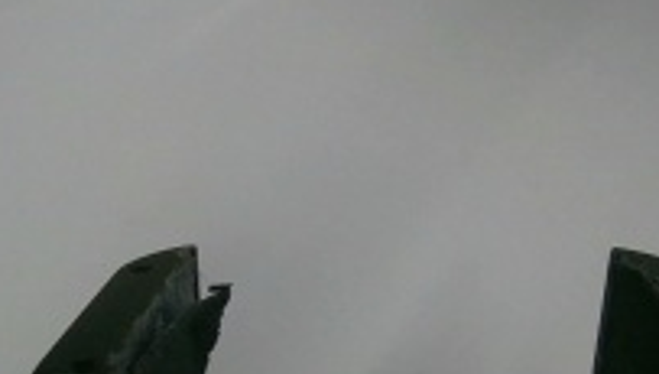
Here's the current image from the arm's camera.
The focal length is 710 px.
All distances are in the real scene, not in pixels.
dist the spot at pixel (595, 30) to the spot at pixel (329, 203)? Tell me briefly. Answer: Looks like 13.5 cm.
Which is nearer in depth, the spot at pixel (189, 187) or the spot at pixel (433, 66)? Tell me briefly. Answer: Going with the spot at pixel (189, 187).
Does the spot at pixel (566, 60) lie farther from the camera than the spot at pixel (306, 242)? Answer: Yes.
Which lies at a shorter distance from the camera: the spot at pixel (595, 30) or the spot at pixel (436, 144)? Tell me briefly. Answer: Looks like the spot at pixel (436, 144).
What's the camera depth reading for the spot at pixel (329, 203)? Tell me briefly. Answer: About 21.8 cm from the camera.
